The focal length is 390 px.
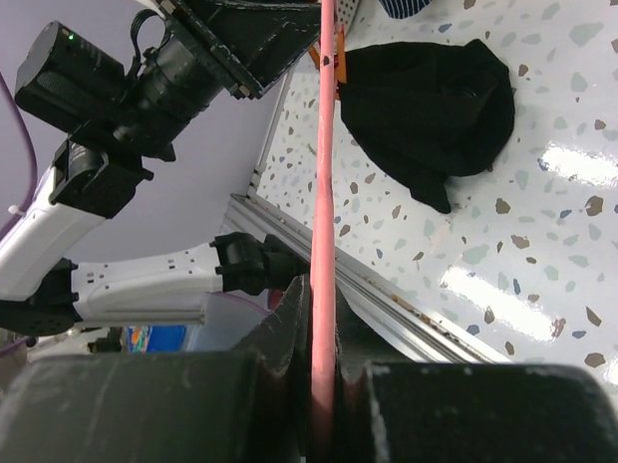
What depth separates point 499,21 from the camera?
45.2 centimetres

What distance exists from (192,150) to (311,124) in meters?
0.262

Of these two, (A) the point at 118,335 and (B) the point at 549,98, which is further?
(A) the point at 118,335

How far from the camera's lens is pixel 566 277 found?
36.6 cm

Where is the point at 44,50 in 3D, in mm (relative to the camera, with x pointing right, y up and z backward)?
(-190, 131, -287)

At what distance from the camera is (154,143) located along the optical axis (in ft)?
1.191

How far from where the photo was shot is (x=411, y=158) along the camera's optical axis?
0.468m

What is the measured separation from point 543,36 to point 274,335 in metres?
0.475

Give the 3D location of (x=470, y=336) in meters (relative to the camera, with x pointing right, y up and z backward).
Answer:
(0.182, -0.118, -0.433)

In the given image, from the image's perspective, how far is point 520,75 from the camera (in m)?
0.426

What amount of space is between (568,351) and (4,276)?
58.5 cm

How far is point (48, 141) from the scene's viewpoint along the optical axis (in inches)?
25.97

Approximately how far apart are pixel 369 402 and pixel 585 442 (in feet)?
0.054

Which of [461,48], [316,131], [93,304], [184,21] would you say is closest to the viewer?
[184,21]

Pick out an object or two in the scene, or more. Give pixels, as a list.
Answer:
- thin pink wire hanger (322,172)

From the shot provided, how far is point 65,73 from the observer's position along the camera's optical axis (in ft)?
0.954

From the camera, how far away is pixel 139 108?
33.5 cm

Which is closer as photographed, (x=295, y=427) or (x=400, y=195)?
(x=295, y=427)
